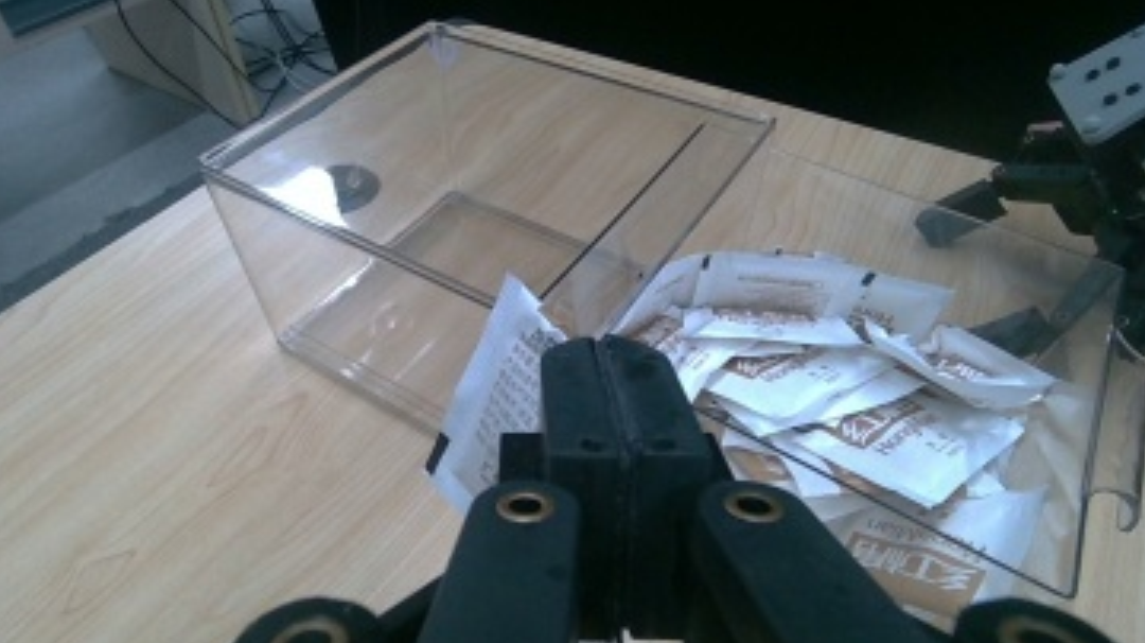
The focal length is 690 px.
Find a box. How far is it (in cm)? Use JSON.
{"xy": [478, 160], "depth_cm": 40.6}
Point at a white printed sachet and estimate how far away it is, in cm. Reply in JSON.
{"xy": [917, 444], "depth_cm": 23.6}
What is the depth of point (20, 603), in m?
0.273
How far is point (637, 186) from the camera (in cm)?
35.4
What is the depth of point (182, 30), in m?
1.465
